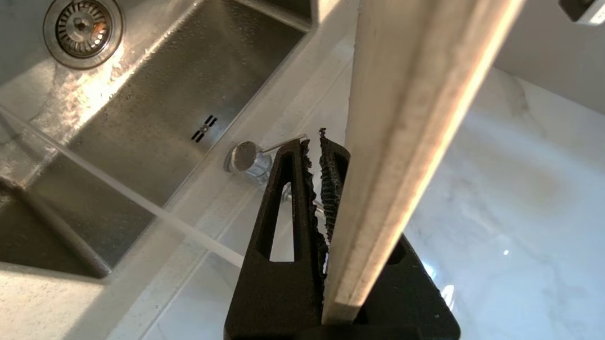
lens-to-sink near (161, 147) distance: 516 mm
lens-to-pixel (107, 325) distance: 498 mm
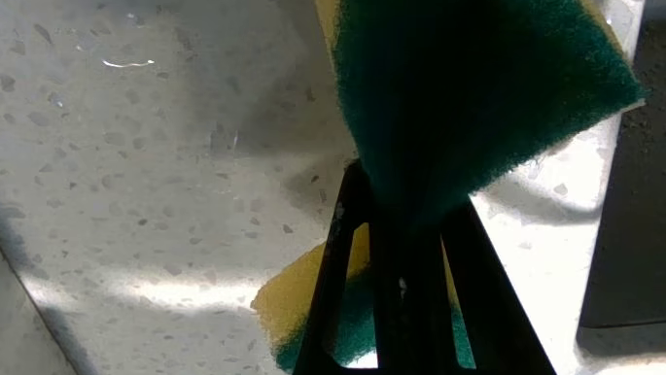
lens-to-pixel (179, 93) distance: 140 mm
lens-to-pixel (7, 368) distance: 163 mm
